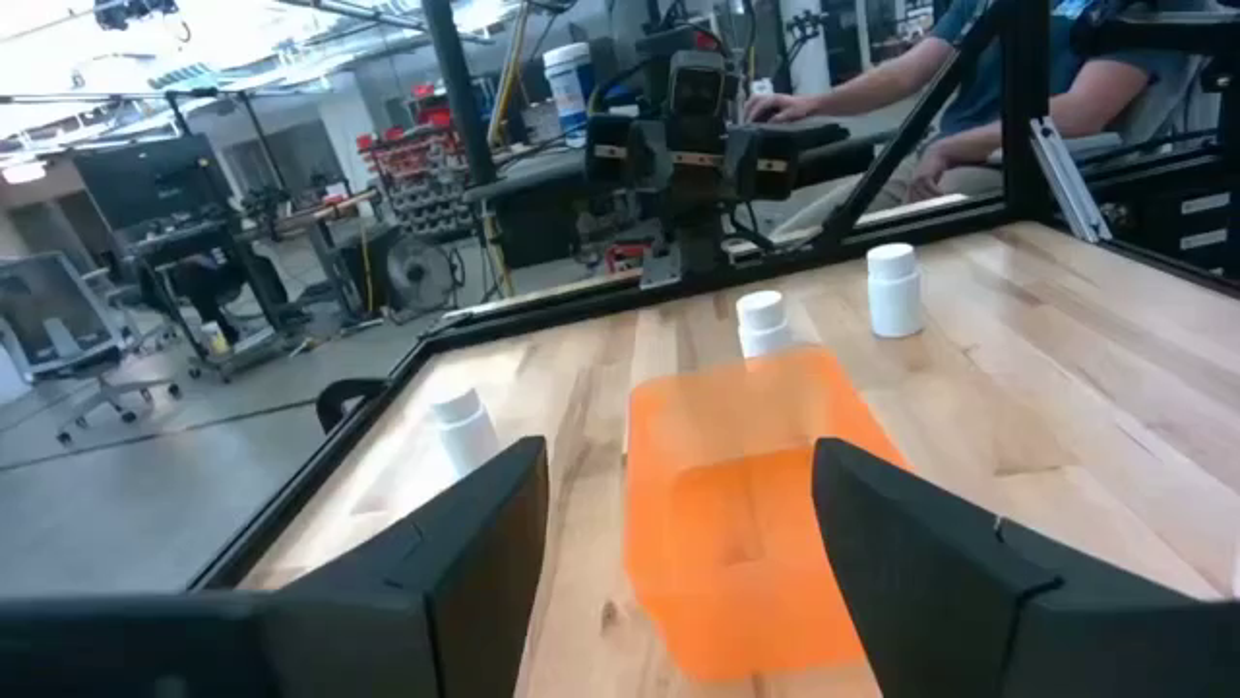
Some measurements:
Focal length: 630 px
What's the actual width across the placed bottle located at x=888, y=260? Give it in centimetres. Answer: Somewhere near 4 cm.
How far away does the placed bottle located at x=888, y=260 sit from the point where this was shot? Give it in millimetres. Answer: Roughly 508 mm from the viewpoint.
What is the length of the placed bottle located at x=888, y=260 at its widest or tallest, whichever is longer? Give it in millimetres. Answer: Best guess, 78 mm.
